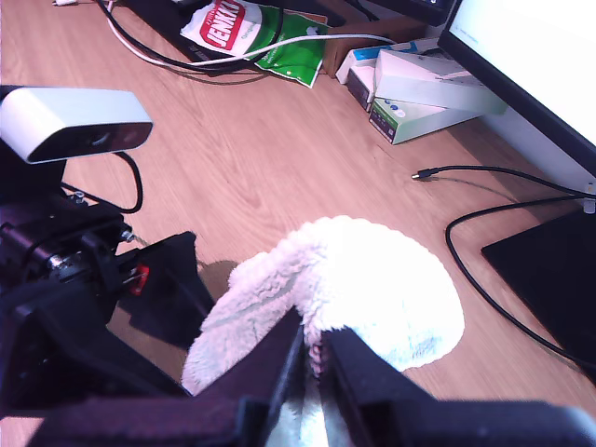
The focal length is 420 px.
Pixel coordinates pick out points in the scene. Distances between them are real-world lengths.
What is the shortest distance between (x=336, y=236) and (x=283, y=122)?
1.237ft

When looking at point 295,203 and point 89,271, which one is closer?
point 89,271

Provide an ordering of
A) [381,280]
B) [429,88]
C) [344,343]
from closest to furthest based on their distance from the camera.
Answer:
[344,343] → [381,280] → [429,88]

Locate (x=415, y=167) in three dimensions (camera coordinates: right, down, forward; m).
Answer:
(0.123, -0.065, 0.465)

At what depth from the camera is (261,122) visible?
484 millimetres

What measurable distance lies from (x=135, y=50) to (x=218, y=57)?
4.23 inches

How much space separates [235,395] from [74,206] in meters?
0.180

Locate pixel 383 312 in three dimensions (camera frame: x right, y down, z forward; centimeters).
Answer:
(2.3, 2.5, 12.2)

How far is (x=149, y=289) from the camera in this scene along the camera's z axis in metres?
0.235

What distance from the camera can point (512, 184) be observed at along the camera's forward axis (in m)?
0.464

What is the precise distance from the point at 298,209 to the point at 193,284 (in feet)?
0.616

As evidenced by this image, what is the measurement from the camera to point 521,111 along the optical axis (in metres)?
0.358

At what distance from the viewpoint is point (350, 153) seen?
0.468 meters

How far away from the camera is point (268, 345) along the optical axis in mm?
99

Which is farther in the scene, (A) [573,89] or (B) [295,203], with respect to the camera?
(B) [295,203]

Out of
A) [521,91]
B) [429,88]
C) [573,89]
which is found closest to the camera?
[573,89]

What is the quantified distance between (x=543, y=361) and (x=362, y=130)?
0.297 meters

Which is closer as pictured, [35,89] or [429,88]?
[35,89]

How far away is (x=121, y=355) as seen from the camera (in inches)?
6.85

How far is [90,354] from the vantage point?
0.166m

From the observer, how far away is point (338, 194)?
0.425m

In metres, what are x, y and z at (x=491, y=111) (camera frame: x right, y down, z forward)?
(0.216, -0.132, 0.489)

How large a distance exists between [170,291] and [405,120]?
13.23 inches
